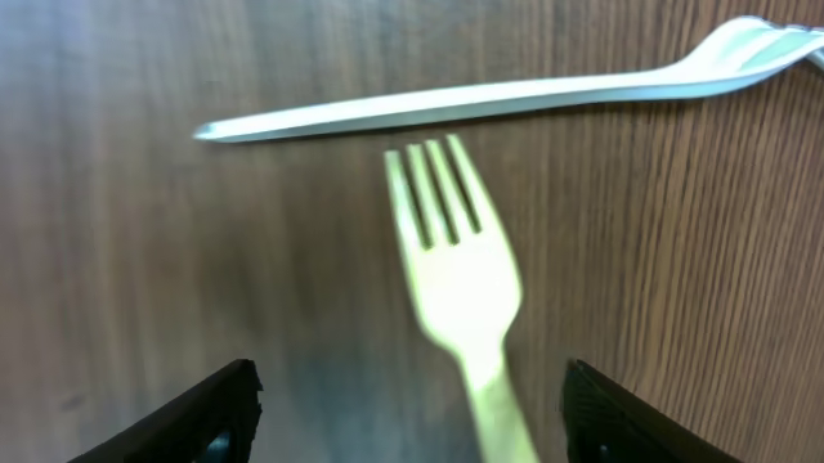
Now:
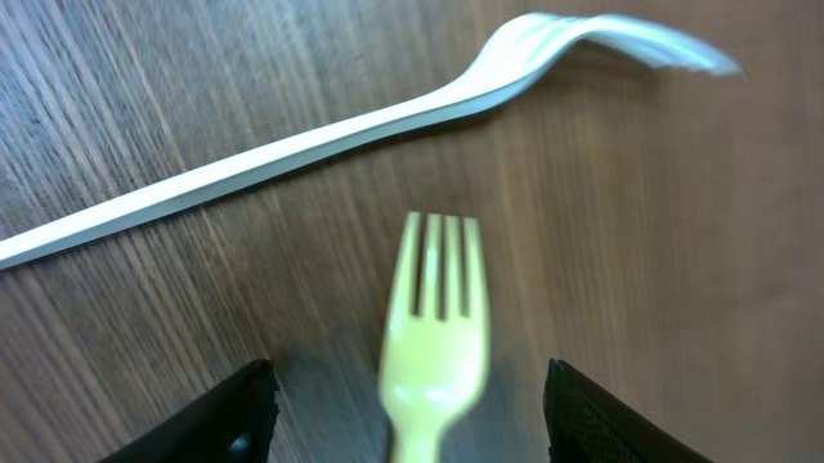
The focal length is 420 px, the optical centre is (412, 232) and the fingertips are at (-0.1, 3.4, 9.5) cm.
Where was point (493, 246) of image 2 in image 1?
[652, 224]
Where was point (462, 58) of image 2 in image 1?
[682, 46]
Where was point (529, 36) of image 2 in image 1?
[755, 38]
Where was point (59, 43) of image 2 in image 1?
out of view
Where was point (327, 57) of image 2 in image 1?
[567, 16]
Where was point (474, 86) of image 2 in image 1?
[688, 74]
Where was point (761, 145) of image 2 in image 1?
out of view
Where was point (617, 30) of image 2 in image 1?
out of view
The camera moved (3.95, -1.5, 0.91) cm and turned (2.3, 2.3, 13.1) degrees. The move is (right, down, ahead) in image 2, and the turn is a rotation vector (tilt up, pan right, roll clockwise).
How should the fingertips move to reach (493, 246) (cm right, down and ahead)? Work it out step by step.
Match in image 1: (652, 224)
Lens distortion: small
Without the rotation = (652, 224) rotated by (-2.3, -2.3, -13.1) degrees = (624, 190)
Shift in x = 624 - 493 = 131 px
Pixels from centre = 624 - 412 = 212 px
Depth = (focal length * move right - pixels from centre * move ahead) / shift = (420 * 3.95 - 212 * 0.91) / 131 = (1659 - 192.92) / 131 = 1466.08 / 131 = 11.2 cm
Right of the camera = (x - centre x) * depth / focal length = (493 - 412) * 11.2 / 420 = 2.2 cm
Down from the camera = (y - centre y) * depth / focal length = (246 - 232) * 11.2 / 420 = 0.4 cm
From the fingertips = (right, down, depth) - fingertips = (2.2, 0.4, 11.2) - (-0.1, 3.4, 9.5) = (2.3, -3.0, 1.7) cm
Between the fingers? no
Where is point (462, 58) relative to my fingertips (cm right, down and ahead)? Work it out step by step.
Match in image 1: (682, 46)
Lens distortion: small
Without the rotation = (682, 46) rotated by (-2.3, -2.3, -13.1) degrees = (609, 18)
Shift in x = 609 - 462 = 147 px
Pixels from centre = 609 - 412 = 197 px
Depth = (focal length * move right - pixels from centre * move ahead) / shift = (420 * 3.95 - 197 * 0.91) / 147 = (1659 - 179.27) / 147 = 1479.73 / 147 = 10.1 cm
Right of the camera = (x - centre x) * depth / focal length = (462 - 412) * 10.1 / 420 = 1.2 cm
Down from the camera = (y - centre y) * depth / focal length = (58 - 232) * 10.1 / 420 = -4.2 cm
From the fingertips = (right, down, depth) - fingertips = (1.2, -4.2, 10.1) - (-0.1, 3.4, 9.5) = (1.3, -7.6, 0.6) cm
Between the fingers? no
